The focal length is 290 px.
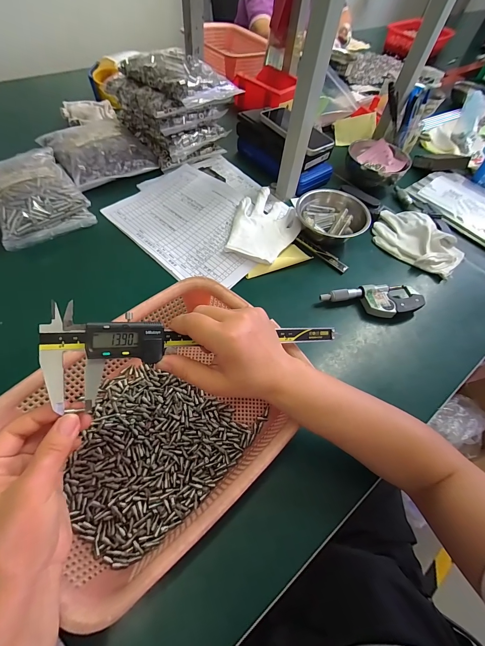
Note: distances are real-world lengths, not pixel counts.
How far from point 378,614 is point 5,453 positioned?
405mm

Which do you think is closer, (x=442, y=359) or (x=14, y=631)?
(x=14, y=631)

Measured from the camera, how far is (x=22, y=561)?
17.2 cm

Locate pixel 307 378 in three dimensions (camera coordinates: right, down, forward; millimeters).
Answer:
(60, 51, 263)

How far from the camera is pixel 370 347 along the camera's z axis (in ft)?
1.391

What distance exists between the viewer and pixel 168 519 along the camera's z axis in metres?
0.283

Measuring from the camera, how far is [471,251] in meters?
0.553

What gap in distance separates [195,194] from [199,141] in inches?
5.44

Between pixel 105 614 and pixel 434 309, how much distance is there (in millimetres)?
558

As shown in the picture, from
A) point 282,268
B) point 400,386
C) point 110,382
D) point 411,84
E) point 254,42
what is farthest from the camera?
point 254,42

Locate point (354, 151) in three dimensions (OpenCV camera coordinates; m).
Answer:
(0.246, -0.379, 0.634)

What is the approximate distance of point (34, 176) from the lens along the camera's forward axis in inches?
18.92

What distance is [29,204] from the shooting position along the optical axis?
46.0 cm

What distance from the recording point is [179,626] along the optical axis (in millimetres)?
256

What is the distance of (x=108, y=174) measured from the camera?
1.887 feet

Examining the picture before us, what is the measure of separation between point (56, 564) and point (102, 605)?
0.160 ft

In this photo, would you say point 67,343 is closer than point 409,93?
Yes

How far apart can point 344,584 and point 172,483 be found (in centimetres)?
24.0

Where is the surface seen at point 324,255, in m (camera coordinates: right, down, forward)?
(0.146, -0.119, 0.510)

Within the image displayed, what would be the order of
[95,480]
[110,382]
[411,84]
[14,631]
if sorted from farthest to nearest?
[411,84], [110,382], [95,480], [14,631]

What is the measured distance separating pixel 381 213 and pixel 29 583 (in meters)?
0.683

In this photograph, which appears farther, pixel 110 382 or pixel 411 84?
pixel 411 84

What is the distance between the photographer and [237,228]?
50.4cm
